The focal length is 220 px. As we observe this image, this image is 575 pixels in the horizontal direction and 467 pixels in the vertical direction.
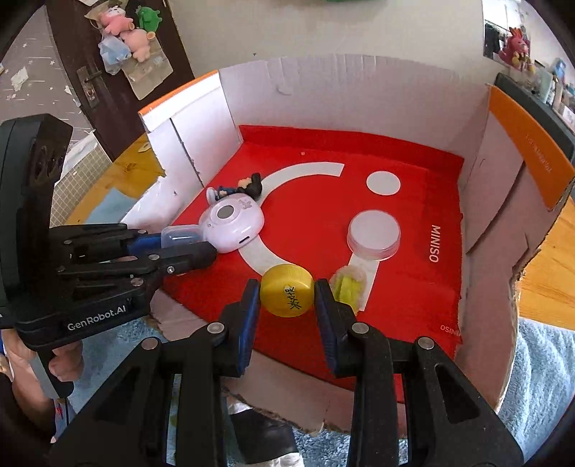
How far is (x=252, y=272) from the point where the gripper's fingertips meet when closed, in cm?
3.7

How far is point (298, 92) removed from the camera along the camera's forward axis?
0.192 m

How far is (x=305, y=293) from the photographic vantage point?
11.0 cm

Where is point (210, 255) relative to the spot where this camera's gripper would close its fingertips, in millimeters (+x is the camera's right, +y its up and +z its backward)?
(-54, 18, -19)

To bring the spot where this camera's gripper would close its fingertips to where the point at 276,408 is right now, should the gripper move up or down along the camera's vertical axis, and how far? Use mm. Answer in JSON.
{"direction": "down", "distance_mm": 59}

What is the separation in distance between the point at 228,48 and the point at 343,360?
4.955 feet

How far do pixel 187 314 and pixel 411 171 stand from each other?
0.750ft

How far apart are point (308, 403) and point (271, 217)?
0.469 feet

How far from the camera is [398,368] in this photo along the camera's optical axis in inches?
2.46

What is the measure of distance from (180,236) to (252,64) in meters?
0.184

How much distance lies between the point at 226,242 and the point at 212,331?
9.1cm

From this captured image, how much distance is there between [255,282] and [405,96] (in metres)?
0.187

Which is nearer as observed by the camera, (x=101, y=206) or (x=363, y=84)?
(x=363, y=84)

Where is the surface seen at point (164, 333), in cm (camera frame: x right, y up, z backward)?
(-6.5, -5.5, -9.6)

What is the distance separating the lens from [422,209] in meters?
0.160

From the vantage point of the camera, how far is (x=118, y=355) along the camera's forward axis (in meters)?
0.130

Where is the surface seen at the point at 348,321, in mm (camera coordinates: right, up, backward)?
(25, -38, -83)

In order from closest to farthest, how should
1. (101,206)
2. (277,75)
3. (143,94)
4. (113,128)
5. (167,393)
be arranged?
(167,393), (277,75), (101,206), (113,128), (143,94)

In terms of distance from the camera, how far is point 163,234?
145 millimetres

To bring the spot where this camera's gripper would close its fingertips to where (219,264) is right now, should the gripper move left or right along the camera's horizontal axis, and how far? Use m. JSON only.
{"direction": "left", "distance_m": 0.053}

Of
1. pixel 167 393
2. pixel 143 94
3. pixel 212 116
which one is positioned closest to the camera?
pixel 167 393

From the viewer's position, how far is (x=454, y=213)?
149 millimetres

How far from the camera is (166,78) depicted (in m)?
1.031

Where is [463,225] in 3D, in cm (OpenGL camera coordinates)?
(14.7, 0.3, -14.1)

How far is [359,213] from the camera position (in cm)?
15.9

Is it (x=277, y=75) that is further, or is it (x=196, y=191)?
(x=196, y=191)

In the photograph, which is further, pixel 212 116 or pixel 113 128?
pixel 113 128
